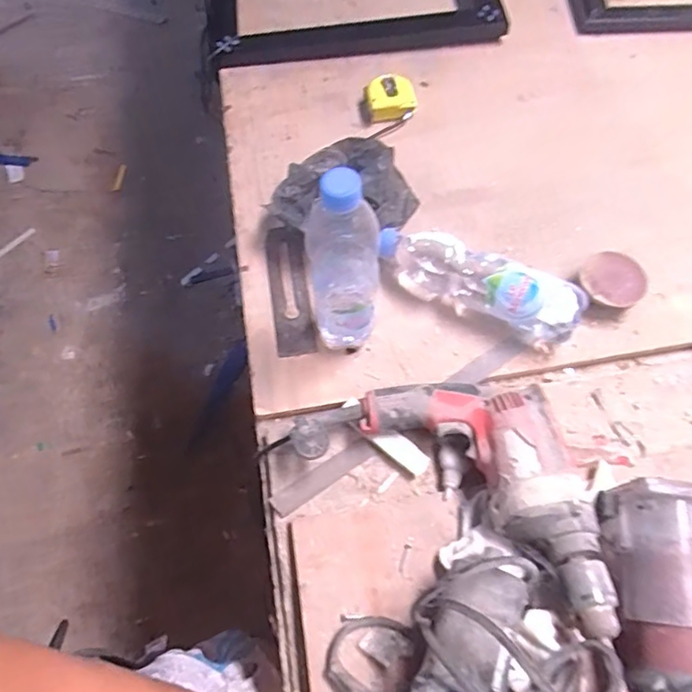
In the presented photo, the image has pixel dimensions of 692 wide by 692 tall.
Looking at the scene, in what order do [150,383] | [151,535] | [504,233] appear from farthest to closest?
1. [150,383]
2. [151,535]
3. [504,233]

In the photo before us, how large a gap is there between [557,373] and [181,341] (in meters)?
1.125

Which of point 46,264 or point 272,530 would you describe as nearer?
point 272,530

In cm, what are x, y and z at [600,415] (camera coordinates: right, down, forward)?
(26.8, 7.4, 60.0)

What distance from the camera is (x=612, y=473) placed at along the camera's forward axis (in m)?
0.565

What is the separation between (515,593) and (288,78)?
2.435ft

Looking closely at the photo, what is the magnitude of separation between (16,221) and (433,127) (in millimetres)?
1465

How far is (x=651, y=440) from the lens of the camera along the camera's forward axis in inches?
23.12

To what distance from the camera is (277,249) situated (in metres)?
0.705

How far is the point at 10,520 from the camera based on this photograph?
1.332 metres

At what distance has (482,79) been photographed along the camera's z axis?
82.6 centimetres

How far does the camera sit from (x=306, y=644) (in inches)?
19.76

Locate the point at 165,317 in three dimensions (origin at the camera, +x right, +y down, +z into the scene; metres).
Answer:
(-0.492, -0.079, 1.557)

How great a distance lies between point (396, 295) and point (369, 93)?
311 millimetres

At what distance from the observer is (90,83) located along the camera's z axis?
6.397 ft

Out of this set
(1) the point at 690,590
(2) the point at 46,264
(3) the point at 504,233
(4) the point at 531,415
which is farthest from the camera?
(2) the point at 46,264

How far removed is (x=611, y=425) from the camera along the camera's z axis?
1.947ft

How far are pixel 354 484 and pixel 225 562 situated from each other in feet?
2.736

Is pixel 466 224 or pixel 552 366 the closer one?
pixel 552 366

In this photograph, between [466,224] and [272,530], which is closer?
[272,530]

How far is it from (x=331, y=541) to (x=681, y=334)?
450 mm

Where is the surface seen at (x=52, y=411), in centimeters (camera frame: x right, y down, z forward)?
(-74.8, 16.6, 145.0)

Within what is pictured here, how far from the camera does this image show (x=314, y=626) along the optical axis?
0.509 meters
